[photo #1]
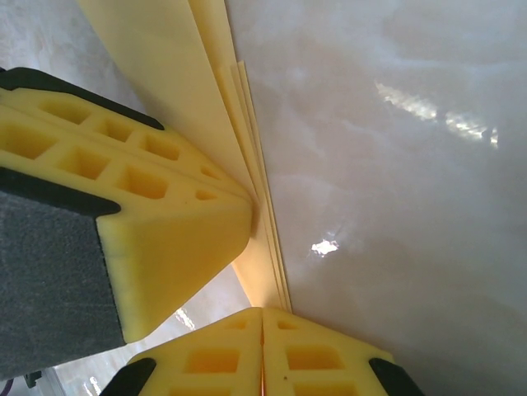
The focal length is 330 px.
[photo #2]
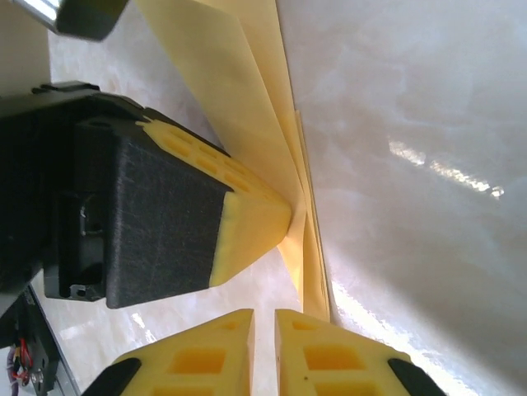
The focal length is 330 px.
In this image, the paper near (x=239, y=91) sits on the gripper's left.
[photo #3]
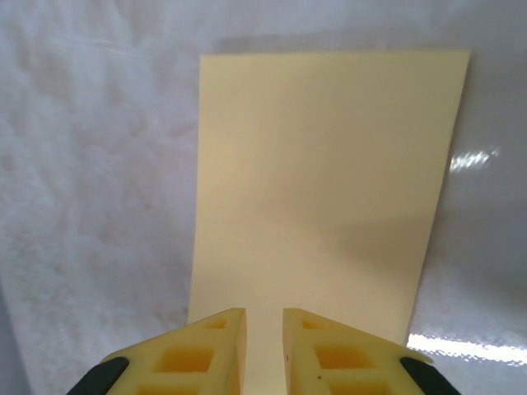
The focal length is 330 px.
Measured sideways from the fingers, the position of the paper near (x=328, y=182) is 24mm right.
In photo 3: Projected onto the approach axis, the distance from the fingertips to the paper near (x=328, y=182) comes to 42mm.
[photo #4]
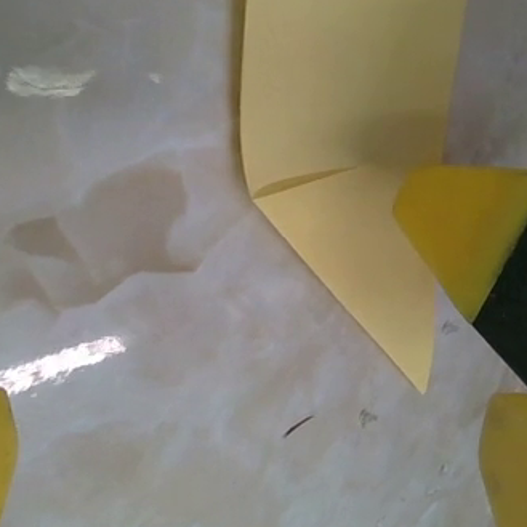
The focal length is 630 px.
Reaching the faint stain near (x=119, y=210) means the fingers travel 27mm left, 11mm up and 46mm forward.
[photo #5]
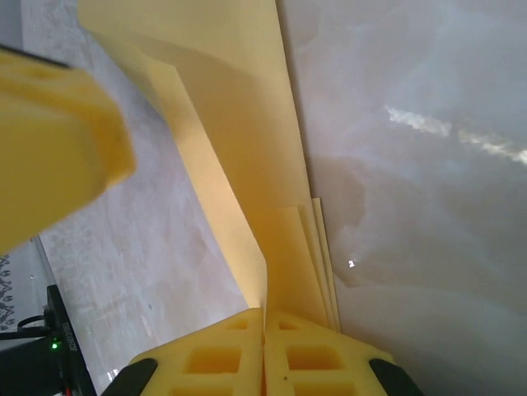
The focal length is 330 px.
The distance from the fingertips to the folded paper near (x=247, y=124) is 57mm.
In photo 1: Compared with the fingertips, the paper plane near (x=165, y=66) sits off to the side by 30mm left.
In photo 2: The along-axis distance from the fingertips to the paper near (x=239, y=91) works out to 85mm.
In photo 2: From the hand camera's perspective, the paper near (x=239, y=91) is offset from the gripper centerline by 54mm up.
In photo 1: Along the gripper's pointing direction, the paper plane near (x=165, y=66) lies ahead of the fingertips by 36mm.
